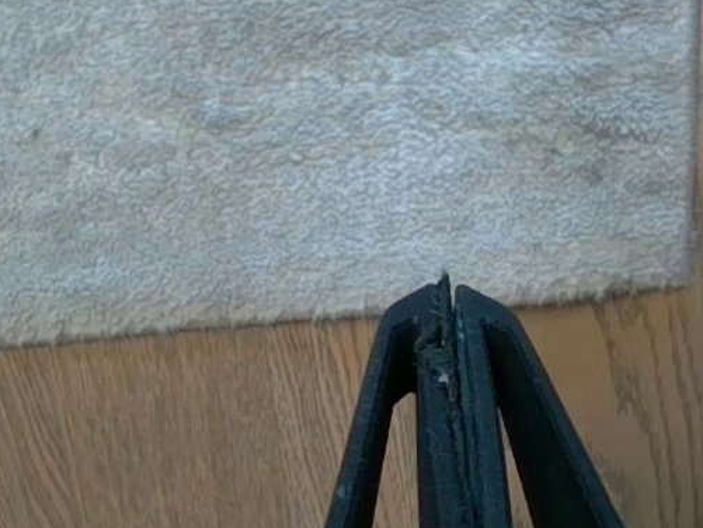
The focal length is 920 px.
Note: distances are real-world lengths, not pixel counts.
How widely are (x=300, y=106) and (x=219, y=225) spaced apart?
0.077m

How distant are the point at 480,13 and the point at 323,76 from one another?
0.085 metres

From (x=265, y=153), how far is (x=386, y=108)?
68 millimetres

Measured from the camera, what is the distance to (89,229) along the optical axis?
1.635ft

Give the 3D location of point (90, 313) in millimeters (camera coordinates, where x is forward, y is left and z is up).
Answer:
(506, 146, -29)

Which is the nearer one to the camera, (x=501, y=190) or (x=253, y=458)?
(x=501, y=190)

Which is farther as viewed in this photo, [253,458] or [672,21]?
[253,458]

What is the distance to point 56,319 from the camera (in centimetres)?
50.8

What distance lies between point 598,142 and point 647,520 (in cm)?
22.6

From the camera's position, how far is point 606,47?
463 mm

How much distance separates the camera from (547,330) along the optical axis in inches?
19.84

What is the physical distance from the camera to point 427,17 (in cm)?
46.9

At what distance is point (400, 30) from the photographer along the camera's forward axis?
1.545 ft

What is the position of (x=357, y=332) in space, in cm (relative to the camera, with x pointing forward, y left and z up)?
(51.0, -0.3, -4.0)

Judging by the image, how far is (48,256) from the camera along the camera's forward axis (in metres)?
0.502

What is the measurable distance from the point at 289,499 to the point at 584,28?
1.006 ft

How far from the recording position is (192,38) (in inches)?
18.88

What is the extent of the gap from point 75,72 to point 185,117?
0.202 feet

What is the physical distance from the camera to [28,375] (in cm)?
52.3

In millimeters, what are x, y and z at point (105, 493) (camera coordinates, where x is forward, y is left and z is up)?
(533, 149, -139)
